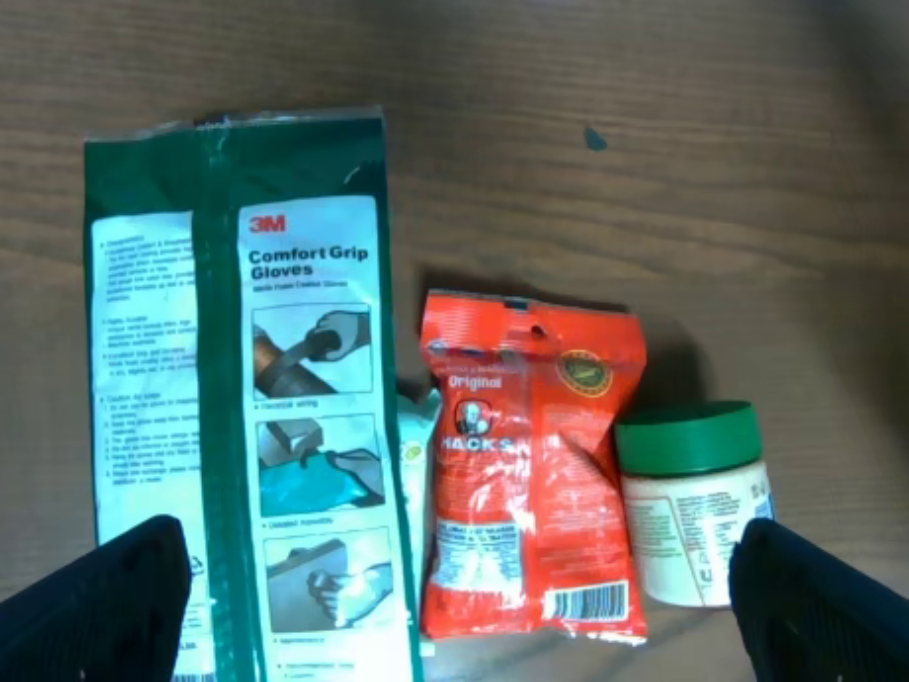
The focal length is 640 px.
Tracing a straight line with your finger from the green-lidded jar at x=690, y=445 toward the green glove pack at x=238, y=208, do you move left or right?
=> left
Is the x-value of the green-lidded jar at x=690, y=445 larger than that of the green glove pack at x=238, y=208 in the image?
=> yes
